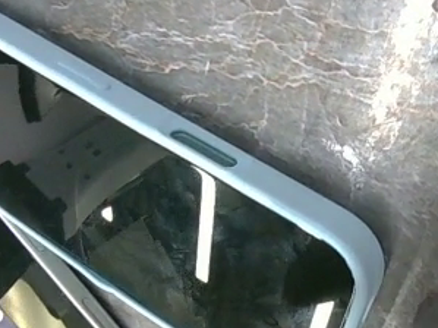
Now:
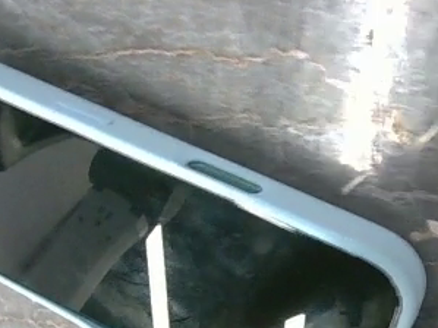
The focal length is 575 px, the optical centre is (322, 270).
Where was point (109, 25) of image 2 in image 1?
out of view
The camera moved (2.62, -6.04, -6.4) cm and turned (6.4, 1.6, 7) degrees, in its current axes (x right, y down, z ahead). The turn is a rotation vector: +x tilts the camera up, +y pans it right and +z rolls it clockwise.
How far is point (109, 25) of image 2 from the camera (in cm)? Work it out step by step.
In image 1: out of view, so can't triangulate
Depth ≈ 14.1 cm
